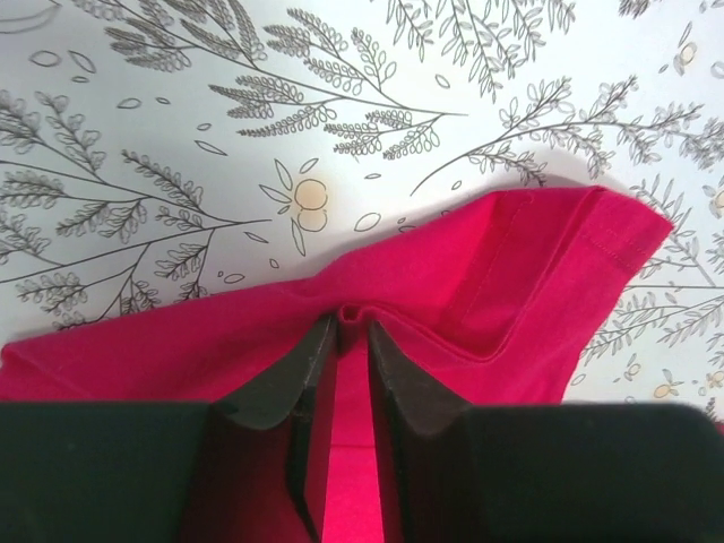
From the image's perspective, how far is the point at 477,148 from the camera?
149 millimetres

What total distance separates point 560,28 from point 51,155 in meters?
0.158

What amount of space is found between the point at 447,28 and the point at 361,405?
133 millimetres

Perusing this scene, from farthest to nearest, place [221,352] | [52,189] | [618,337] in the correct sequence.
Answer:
1. [618,337]
2. [221,352]
3. [52,189]

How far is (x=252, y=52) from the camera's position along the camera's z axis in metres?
0.124

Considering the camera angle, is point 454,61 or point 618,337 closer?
point 454,61

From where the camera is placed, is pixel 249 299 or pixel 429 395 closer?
pixel 429 395

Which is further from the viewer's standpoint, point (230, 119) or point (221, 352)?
point (221, 352)

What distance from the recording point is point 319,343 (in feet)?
0.380

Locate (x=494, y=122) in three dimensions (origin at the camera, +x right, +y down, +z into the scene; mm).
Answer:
(47, -51, 147)

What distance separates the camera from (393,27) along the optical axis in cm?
12.9

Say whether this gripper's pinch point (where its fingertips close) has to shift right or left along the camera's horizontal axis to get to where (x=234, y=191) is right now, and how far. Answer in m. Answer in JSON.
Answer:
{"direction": "left", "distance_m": 0.035}

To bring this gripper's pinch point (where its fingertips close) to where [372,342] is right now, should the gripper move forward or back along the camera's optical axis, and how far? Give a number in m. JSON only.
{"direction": "back", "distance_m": 0.032}

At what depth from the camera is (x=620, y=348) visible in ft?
0.655

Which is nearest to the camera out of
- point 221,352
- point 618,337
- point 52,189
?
point 52,189

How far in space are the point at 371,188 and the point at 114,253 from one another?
0.274ft

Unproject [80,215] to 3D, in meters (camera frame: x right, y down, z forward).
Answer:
(-0.081, -0.018, 0.130)

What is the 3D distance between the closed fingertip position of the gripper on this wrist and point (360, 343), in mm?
13

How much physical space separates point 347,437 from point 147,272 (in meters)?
0.098

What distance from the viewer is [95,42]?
0.115 metres

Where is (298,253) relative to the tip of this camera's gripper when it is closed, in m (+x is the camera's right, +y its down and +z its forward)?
(-0.017, -0.025, 0.000)

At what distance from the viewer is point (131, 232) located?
0.444 feet

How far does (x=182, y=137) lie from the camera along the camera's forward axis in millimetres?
128

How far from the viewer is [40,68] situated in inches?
4.51

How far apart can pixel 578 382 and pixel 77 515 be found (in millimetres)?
214

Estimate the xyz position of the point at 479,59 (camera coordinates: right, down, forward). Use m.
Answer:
(0.039, -0.068, 0.138)

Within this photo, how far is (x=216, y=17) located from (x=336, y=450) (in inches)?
6.13
